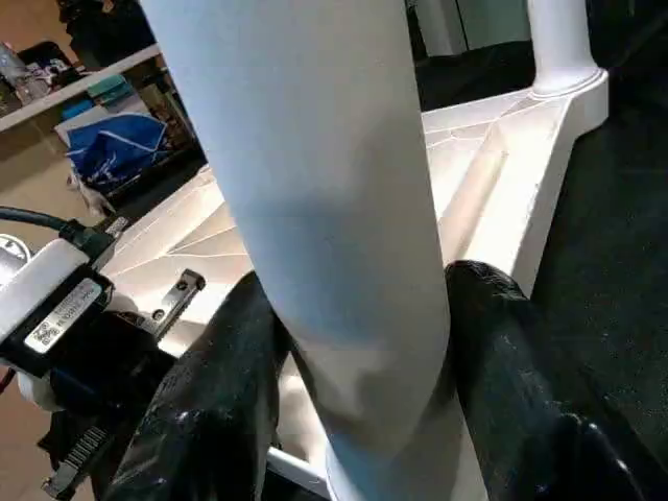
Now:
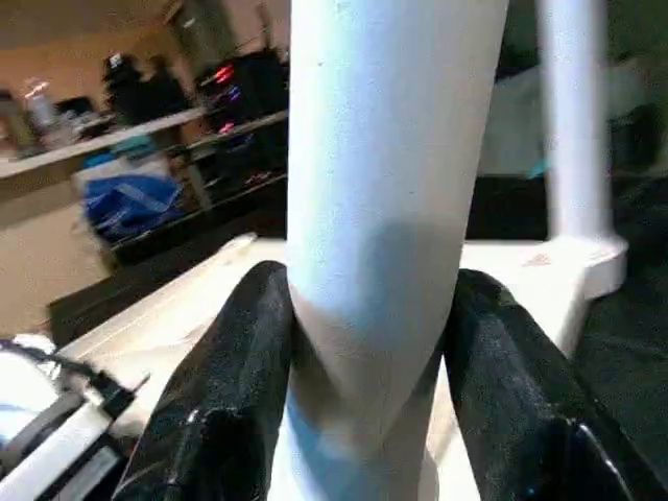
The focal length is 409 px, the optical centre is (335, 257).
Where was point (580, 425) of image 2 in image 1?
on the gripper
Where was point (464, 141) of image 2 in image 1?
moved
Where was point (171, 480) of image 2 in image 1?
on the gripper
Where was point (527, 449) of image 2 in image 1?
on the gripper
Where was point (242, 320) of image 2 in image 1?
on the gripper
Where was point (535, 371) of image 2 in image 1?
on the gripper
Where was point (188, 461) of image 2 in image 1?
on the gripper
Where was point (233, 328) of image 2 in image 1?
on the gripper
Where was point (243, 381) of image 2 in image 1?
on the gripper
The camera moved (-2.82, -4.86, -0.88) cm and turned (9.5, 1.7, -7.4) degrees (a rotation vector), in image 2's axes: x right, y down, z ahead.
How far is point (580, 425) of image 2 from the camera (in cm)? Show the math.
Same point in image 1: it moves with the camera, so can't triangulate
Estimated depth ≈ 5.9 cm
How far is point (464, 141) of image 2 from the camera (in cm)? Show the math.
Same point in image 1: it moved, so can't triangulate
Estimated depth ≈ 7.3 cm
